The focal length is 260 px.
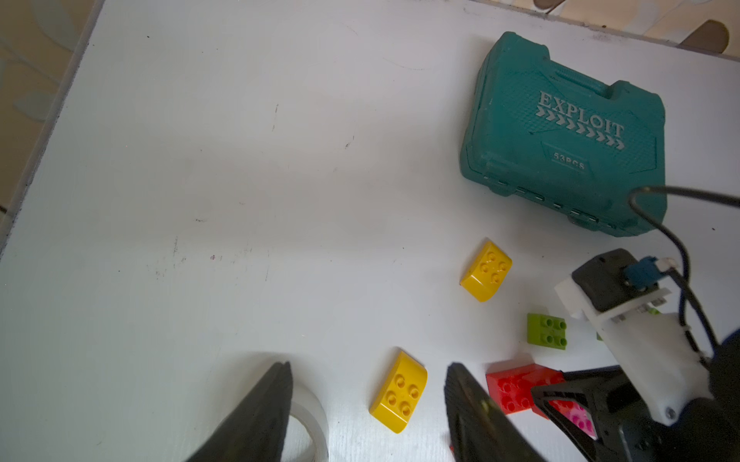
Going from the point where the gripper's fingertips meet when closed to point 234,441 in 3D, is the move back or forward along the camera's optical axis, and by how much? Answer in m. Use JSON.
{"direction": "back", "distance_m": 0.035}

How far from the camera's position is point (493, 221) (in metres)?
0.33

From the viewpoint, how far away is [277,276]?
0.27 metres

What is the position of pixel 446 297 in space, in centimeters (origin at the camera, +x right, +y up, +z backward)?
(8.8, -7.1, -29.4)

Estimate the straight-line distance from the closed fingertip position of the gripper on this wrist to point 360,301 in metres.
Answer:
0.18

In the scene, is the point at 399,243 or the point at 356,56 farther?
the point at 356,56

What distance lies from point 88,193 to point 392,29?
1.359 feet

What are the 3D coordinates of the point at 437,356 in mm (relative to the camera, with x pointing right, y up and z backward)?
(73, -126, -277)

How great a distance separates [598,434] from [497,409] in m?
0.19

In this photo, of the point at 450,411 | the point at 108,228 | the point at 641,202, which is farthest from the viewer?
the point at 641,202

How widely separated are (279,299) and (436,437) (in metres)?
0.21

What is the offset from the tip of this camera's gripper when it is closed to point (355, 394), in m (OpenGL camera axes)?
(-0.014, -0.103, -0.162)

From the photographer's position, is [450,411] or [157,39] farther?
[157,39]

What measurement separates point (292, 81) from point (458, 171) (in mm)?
239

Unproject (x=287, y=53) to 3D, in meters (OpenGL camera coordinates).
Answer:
(-0.108, 0.218, -0.338)

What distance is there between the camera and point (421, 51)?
1.221ft

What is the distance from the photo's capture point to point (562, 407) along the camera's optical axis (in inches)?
9.27

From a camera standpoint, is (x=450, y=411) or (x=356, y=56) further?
(x=356, y=56)

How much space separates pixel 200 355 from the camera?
0.804ft

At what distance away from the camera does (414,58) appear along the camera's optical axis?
36.7 cm

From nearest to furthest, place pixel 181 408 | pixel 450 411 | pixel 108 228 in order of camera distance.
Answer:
pixel 450 411, pixel 181 408, pixel 108 228

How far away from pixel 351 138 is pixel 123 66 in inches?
10.92

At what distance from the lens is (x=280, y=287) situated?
0.27 meters

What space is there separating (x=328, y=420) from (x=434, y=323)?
14.0cm

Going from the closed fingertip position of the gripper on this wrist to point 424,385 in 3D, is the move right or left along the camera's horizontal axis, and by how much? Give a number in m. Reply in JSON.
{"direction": "right", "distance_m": 0.054}

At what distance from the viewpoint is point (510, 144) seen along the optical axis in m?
0.29

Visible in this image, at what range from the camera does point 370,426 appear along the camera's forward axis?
9.97 inches
